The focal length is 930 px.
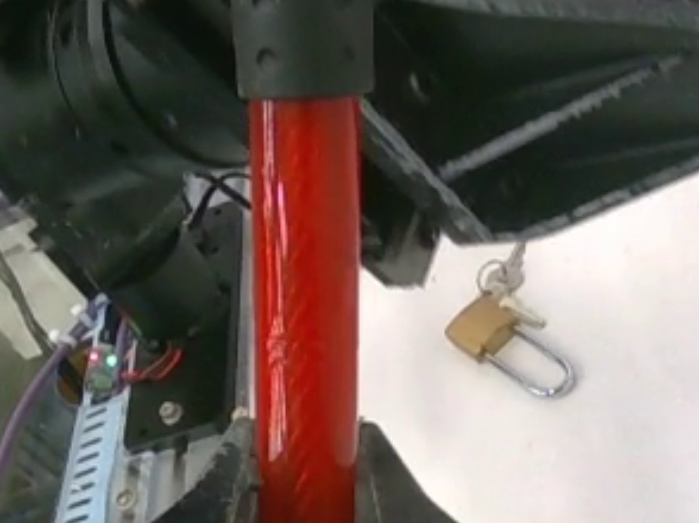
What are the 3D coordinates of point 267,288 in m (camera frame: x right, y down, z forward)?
(-0.010, 0.003, 0.109)

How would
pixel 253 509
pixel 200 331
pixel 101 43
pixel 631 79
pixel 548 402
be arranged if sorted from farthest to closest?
pixel 200 331 → pixel 548 402 → pixel 101 43 → pixel 631 79 → pixel 253 509

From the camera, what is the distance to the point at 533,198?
0.596 ft

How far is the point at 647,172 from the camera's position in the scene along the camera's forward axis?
0.171 metres

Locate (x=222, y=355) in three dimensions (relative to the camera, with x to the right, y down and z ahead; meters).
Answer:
(-0.076, 0.056, 0.548)

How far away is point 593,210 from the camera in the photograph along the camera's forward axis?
0.178 meters

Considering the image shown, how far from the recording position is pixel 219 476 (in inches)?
4.35

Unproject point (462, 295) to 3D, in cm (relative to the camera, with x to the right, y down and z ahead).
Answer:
(6.2, 2.0, 51.0)

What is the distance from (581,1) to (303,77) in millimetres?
63

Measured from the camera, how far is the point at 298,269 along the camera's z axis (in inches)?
4.21

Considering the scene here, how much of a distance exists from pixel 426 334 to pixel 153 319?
171mm

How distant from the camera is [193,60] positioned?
16.5cm

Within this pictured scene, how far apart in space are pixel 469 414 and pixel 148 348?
0.223 meters

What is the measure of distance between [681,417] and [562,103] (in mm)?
281

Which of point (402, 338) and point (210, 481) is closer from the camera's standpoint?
point (210, 481)

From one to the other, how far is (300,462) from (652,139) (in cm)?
9.6

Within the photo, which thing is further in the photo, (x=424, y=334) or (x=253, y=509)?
(x=424, y=334)

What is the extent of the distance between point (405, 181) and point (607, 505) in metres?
0.263

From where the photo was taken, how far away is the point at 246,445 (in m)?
0.124

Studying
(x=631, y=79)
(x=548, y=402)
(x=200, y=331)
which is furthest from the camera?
(x=200, y=331)

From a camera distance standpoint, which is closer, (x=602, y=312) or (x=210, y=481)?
(x=210, y=481)

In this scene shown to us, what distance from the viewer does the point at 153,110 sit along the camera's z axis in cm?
20.4

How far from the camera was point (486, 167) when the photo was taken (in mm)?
177
